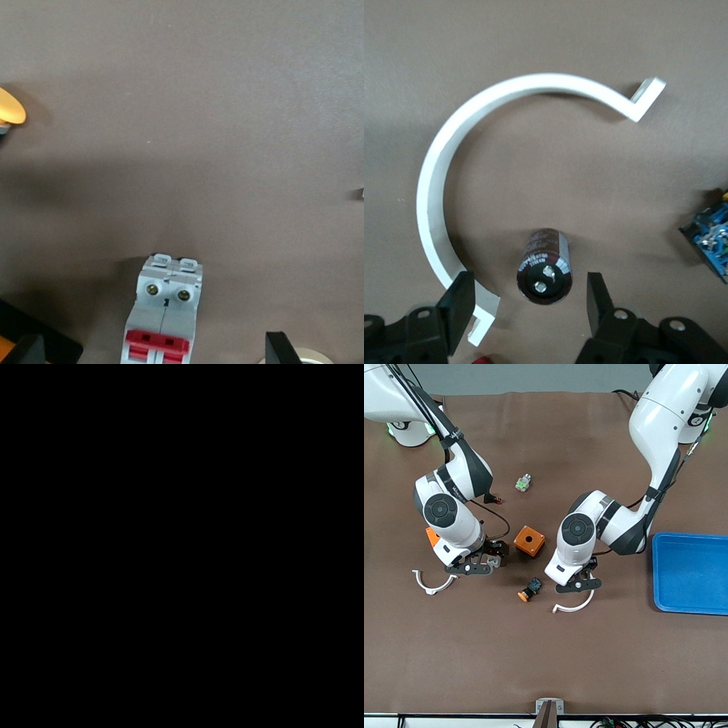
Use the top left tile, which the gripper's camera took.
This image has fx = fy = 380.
**Question:** Along the gripper's forward direction, how far do the fingertips have left to the circuit breaker at (161, 329) in cm? Answer in JSON.
**Answer:** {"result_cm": 2.6}

**Question:** The gripper needs to line up with the circuit breaker at (161, 329); what side-to-side move does that take in cm? Answer in JSON. Use signs: + is right.
**Answer:** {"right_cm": 0.2}

